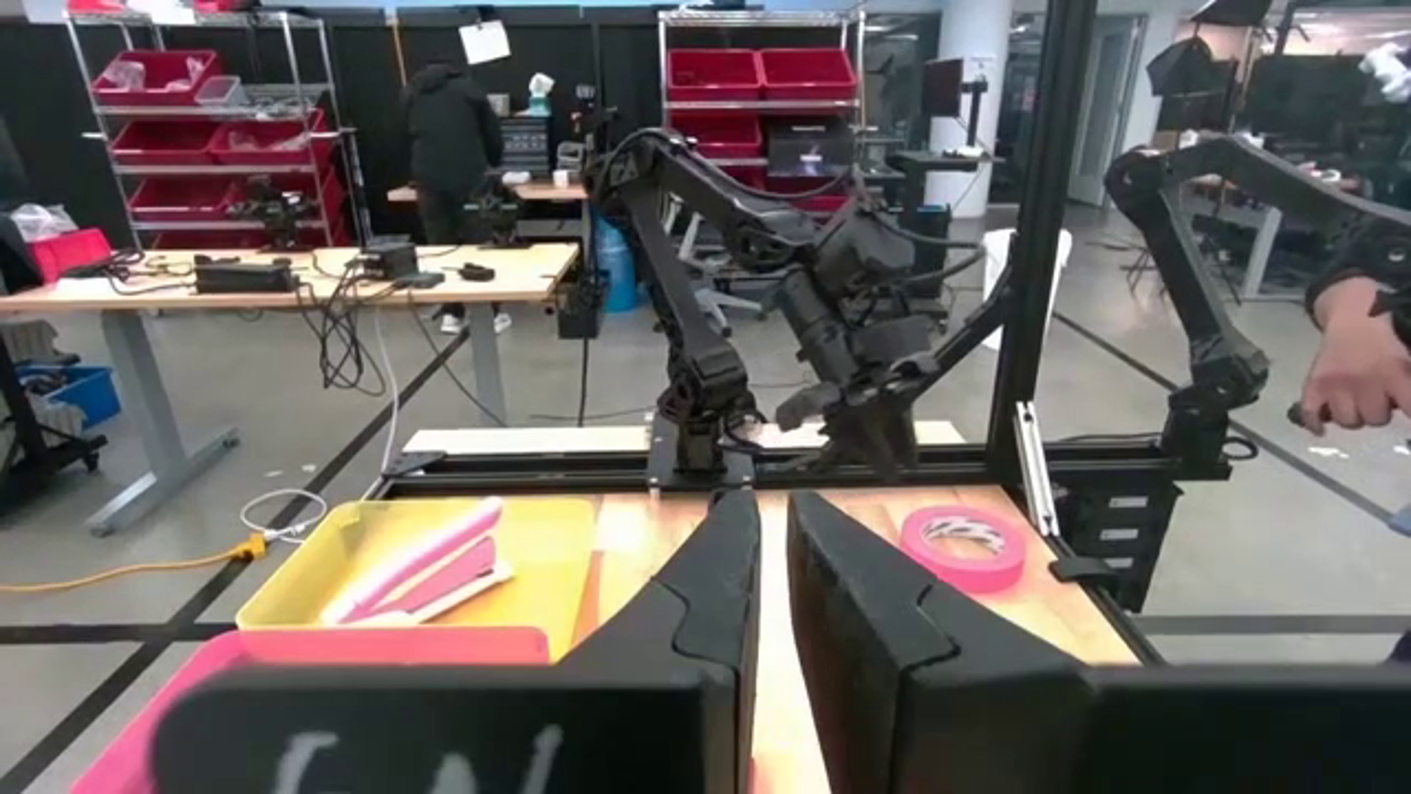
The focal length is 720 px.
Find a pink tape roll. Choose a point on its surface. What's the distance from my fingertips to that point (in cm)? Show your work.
Where the fingertips would meet: at (777, 528), depth ≈ 11.0 cm
Pink tape roll: at (986, 574), depth ≈ 66.3 cm
Ahead = object depth - fingertip depth = 66.3 - 11.0 = 55.3 cm
Right of the fingertips ≈ 24.6 cm
Down from the fingertips ≈ 14.0 cm
Straight-line distance = sqrt(ahead^2 + right^2 + down^2) = sqrt(55.3^2 + 24.6^2 + 14.0^2) = 62.1 cm
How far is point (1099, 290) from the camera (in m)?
4.59
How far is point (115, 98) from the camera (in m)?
3.65
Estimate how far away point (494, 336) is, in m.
2.52
